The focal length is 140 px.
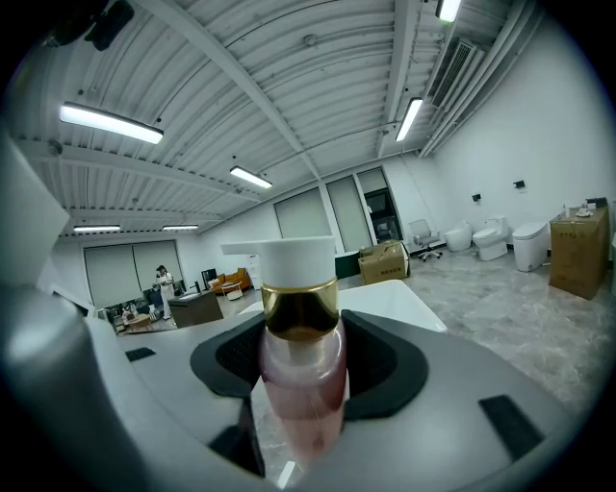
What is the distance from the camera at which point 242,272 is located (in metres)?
4.883

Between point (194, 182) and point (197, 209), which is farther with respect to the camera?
point (197, 209)

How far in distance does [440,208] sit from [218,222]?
24.187 feet

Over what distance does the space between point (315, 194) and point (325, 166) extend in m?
0.862

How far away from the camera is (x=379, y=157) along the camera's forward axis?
3.176m

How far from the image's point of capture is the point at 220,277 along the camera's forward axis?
5190mm

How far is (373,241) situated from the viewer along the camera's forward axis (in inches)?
146.40

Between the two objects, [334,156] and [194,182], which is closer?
[194,182]

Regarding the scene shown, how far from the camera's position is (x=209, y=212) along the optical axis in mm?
4340

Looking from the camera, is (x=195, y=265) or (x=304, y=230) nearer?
(x=304, y=230)

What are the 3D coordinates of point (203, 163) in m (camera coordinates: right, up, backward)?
(-1.849, 1.446, -2.067)

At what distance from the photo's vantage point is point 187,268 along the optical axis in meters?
5.326

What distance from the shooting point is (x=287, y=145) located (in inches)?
94.83

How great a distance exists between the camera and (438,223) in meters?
3.058

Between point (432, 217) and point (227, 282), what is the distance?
22.645ft

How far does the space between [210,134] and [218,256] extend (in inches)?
195.12

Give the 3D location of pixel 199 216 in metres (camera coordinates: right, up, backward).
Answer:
(-3.564, 0.929, -4.129)

